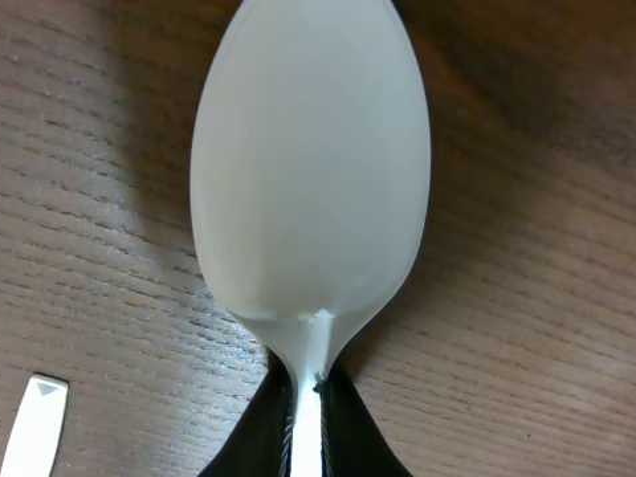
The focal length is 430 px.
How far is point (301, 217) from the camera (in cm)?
6.8
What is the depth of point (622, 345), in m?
0.09
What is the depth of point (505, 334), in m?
0.09
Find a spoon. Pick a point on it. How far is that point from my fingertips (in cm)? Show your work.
Where the fingertips would meet: pixel (297, 391), depth ≈ 9.5 cm
Spoon: pixel (308, 187), depth ≈ 6.6 cm
Forward = object depth - fingertip depth = 6.6 - 9.5 = -2.9 cm
Right of the fingertips ≈ 0.2 cm
Down from the fingertips ≈ -4.2 cm
Straight-line distance = √(forward² + right² + down²) = √((-2.9)² + 0.2² + (-4.2)²) = 5.1 cm
